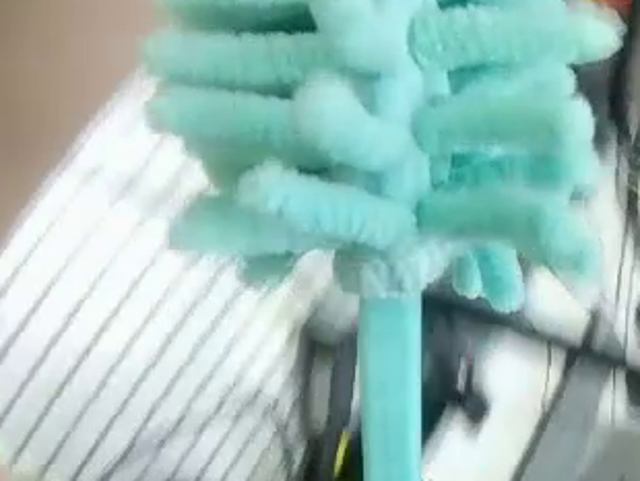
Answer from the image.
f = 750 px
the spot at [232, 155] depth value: 0.100 metres
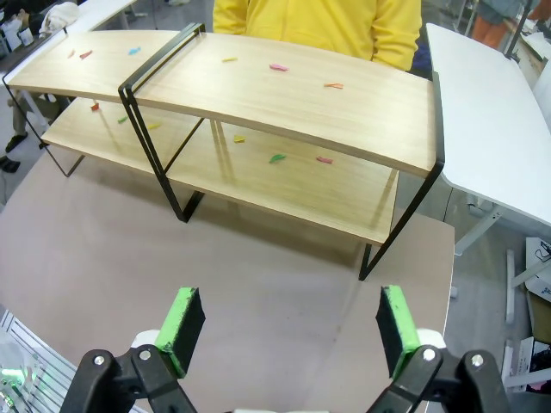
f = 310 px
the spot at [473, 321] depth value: 1.224 metres
